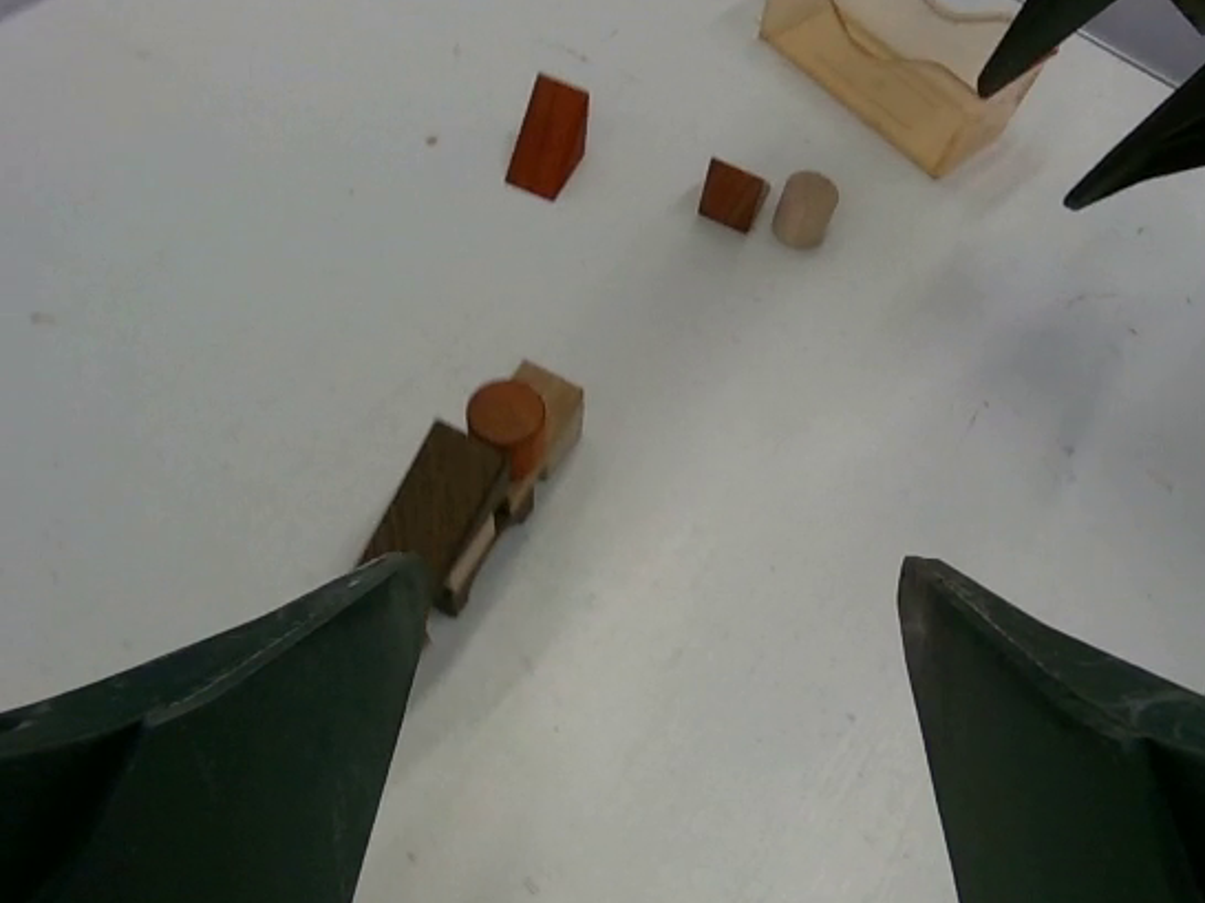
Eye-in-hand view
**Question:** Judging by the image, how wide do you think the dark brown block at [552, 140] is, in m?
**Answer:** Approximately 0.033 metres.

**Question:** how long the dark brown block at [552, 140] in real life
(in m)
**Answer:** Roughly 0.056 metres.

**Question:** Let me know the depth of the dark brown block at [552, 140]. (in m)
**Answer:** I'd estimate 0.455 metres.

**Question:** What distance separates the tan cylinder at [806, 206] from the camera, in m?
**Answer:** The camera is 0.456 metres from the tan cylinder at [806, 206].

